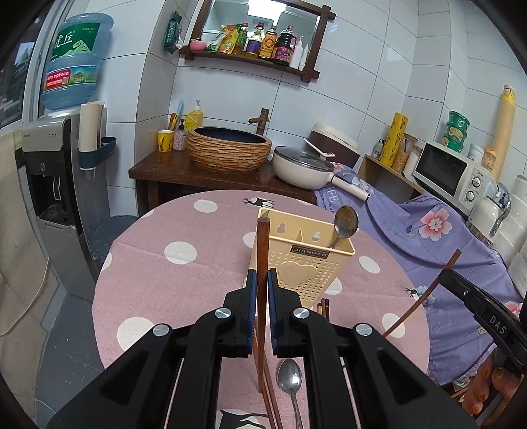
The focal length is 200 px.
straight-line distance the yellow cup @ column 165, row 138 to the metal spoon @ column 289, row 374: 1051 millimetres
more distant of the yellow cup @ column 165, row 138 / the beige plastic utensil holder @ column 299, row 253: the yellow cup
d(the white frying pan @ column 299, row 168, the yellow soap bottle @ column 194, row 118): 630 millimetres
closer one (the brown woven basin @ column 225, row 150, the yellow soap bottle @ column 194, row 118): the brown woven basin
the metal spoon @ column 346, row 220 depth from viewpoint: 289 millimetres
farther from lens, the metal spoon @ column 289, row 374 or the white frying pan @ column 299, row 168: the white frying pan
